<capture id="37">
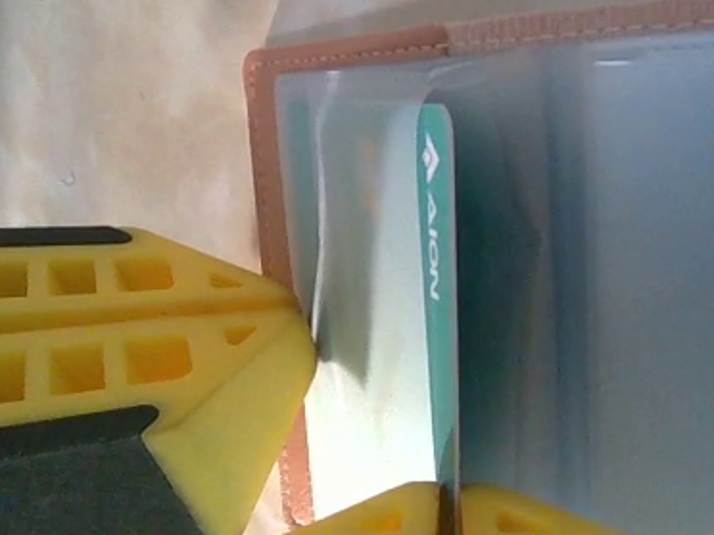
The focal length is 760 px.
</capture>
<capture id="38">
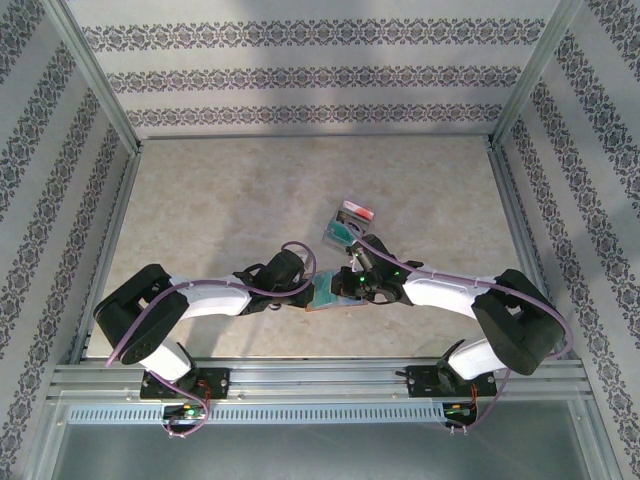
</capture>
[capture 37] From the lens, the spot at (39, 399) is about 0.115 m away.
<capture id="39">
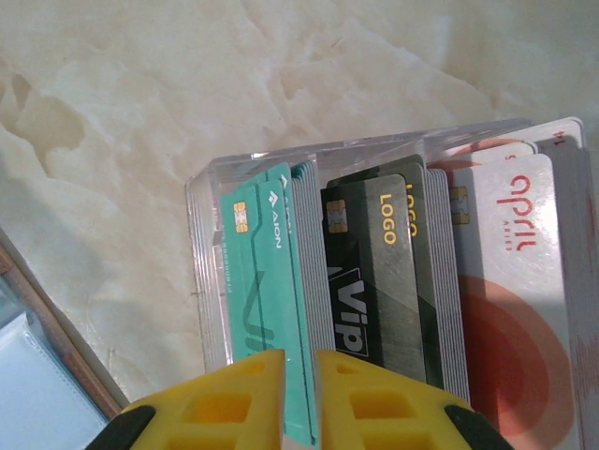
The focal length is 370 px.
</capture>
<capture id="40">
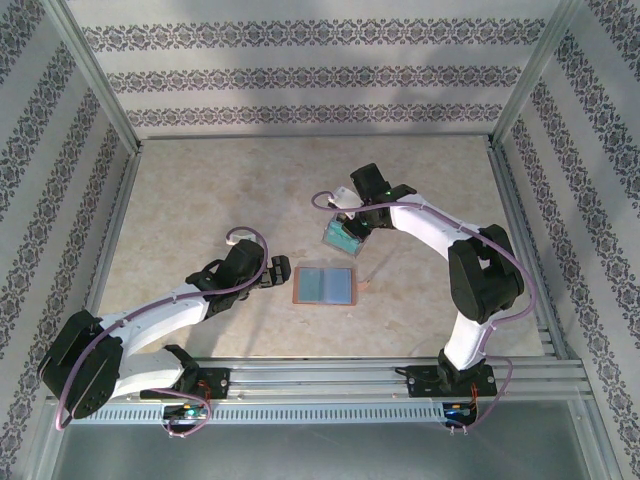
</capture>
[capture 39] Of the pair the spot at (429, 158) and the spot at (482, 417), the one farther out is the spot at (429, 158).
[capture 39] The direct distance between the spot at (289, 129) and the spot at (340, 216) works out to 0.061 m.
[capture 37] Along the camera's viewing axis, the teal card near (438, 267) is 0.096 m out.
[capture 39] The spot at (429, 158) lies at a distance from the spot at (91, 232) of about 0.141 m.
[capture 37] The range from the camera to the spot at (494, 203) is 0.113 m.
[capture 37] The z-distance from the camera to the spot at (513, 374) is 0.117 m.
